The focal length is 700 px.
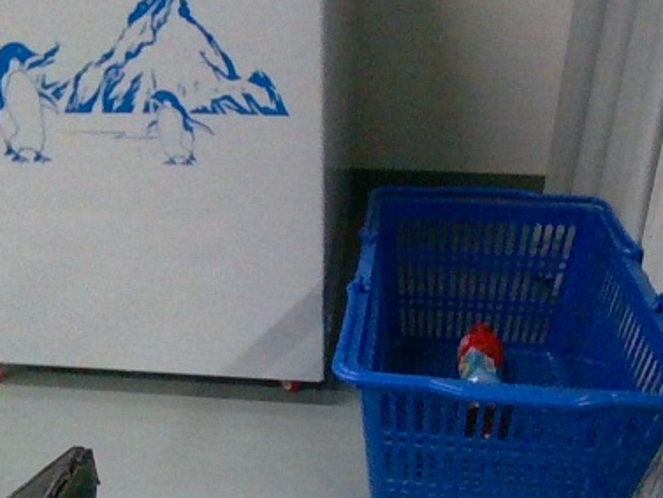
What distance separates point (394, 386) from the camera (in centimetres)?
63.7

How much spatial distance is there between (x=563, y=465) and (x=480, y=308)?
37.1 cm

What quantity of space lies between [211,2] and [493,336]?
56.1 cm

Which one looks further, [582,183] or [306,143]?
[582,183]

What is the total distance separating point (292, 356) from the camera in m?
0.891

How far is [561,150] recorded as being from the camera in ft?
3.789

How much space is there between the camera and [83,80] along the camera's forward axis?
750 mm

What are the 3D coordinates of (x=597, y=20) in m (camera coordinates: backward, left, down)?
(-1.065, -0.388, -0.333)

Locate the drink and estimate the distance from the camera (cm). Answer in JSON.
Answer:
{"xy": [477, 356], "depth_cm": 93.8}

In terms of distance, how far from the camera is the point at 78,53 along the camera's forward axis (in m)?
0.738

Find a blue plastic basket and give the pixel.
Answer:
(530,417)

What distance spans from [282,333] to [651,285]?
0.429 metres

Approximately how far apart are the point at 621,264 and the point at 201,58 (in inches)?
20.54

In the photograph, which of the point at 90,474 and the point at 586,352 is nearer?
the point at 90,474

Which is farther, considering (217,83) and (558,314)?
(558,314)

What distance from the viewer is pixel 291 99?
74.4cm

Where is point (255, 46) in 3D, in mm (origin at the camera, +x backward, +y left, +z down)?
(-723, 76, -202)

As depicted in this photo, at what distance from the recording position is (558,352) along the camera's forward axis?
1.015m

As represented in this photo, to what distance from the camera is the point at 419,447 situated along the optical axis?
69.7cm
